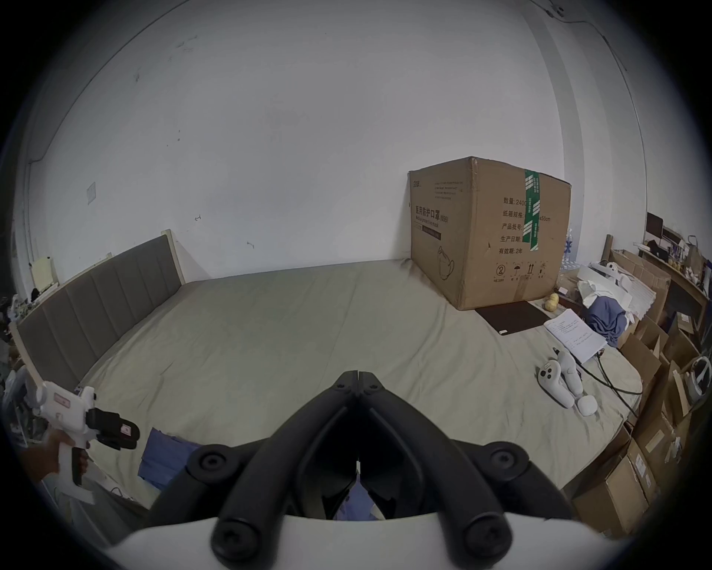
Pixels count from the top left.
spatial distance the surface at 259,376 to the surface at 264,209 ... 92cm
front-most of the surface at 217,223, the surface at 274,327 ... The surface at 274,327
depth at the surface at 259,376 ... 45cm
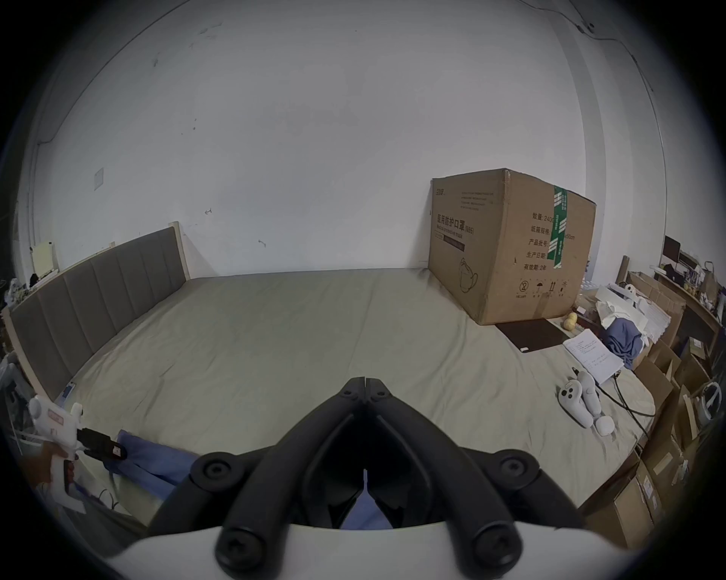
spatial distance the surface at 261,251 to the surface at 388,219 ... 72cm
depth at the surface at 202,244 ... 106cm
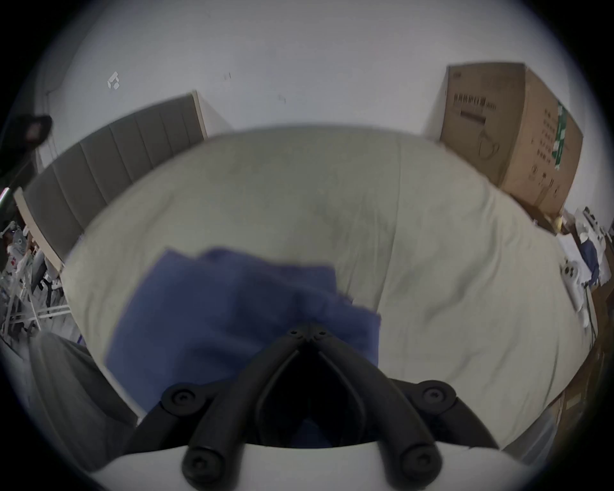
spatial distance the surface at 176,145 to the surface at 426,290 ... 124cm
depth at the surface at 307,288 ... 15cm
